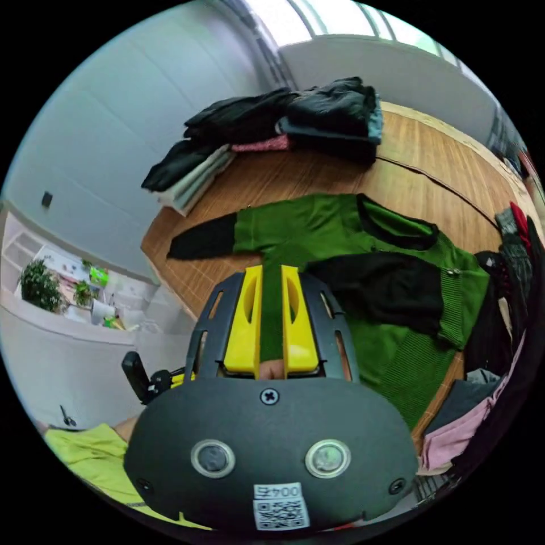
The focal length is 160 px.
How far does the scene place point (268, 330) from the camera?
0.408 metres

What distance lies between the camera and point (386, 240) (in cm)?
36.2

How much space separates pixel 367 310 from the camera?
13.41 inches

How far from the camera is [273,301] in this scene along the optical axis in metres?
0.431

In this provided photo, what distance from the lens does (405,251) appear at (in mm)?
335

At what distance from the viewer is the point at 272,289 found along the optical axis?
438 mm

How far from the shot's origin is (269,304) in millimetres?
427
